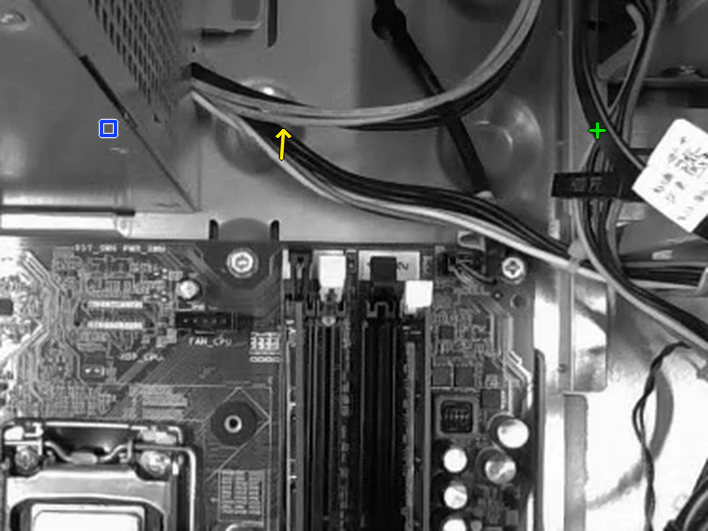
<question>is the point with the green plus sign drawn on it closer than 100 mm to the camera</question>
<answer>No</answer>
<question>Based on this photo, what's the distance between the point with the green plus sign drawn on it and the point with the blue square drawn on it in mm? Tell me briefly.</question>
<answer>Looks like 90 mm.</answer>
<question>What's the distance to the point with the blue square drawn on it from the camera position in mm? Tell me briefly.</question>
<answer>It's about 119 mm away.</answer>
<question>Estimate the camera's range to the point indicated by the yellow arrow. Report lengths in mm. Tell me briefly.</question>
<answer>That's 195 mm.</answer>
